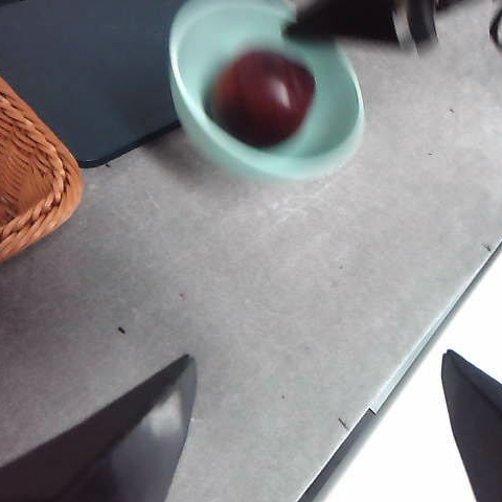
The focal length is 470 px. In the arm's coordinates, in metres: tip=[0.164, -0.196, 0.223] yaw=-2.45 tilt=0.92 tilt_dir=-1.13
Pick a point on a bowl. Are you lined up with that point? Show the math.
Bowl: pixel (213, 31)
Where the gripper would land if lowered vertically: (220, 458)
Gap right in the picture: about -0.044 m
Gap up in the picture: about 0.269 m
Picture right, in the arm's axes = (cos(yaw), sin(yaw)) = (cos(-2.45), sin(-2.45)) = (-0.770, -0.638)
Picture up, in the arm's axes = (-sin(yaw), cos(yaw)) = (0.638, -0.770)
Move = gap right * picture right + gap up * picture up = -0.044 * (-0.770, -0.638) + 0.269 * (0.638, -0.770) = (0.206, -0.179) m
New position = tip + move = (0.164, -0.196) + (0.206, -0.179) = (0.370, -0.375) m
Distance to move = sqrt(0.206^2 + (-0.179)^2) = 0.273 m
Lined up (within 0.02 m)? 0.273 >= 0.02, so no
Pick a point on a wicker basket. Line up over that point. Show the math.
Wicker basket: pixel (30, 180)
Where the gripper would land if lowered vertically: (220, 458)
Gap right in the picture: about -0.131 m
Gap up in the picture: about 0.140 m
Picture right, in the arm's axes = (cos(yaw), sin(yaw)) = (cos(-2.45), sin(-2.45)) = (-0.770, -0.638)
Picture up, in the arm's axes = (-sin(yaw), cos(yaw)) = (0.638, -0.770)
Move = gap right * picture right + gap up * picture up = -0.131 * (-0.770, -0.638) + 0.140 * (0.638, -0.770) = (0.190, -0.024) m
New position = tip + move = (0.164, -0.196) + (0.190, -0.024) = (0.354, -0.220) m
Distance to move = sqrt(0.190^2 + (-0.024)^2) = 0.192 m
Lined up already (within 0.02 m)? 0.192 >= 0.02, so no
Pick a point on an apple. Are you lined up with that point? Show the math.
Apple: pixel (265, 91)
Where the gripper would land if lowered vertically: (220, 458)
Gap right in the picture: about -0.006 m (measured parallel to the ground, though from here the point appears right of the landing spot)
Gap up in the picture: about 0.211 m
Picture right, in the arm's axes = (cos(yaw), sin(yaw)) = (cos(-2.45), sin(-2.45)) = (-0.770, -0.638)
Picture up, in the arm's axes = (-sin(yaw), cos(yaw)) = (0.638, -0.770)
Move = gap right * picture right + gap up * picture up = -0.006 * (-0.770, -0.638) + 0.211 * (0.638, -0.770) = (0.139, -0.159) m
New position = tip + move = (0.164, -0.196) + (0.139, -0.159) = (0.303, -0.355) m
Distance to move = sqrt(0.139^2 + (-0.159)^2) = 0.211 m
Lined up (within 0.02 m)? 0.211 >= 0.02, so no
